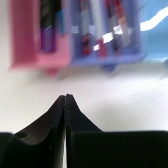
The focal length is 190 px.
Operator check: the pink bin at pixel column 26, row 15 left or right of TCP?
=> left
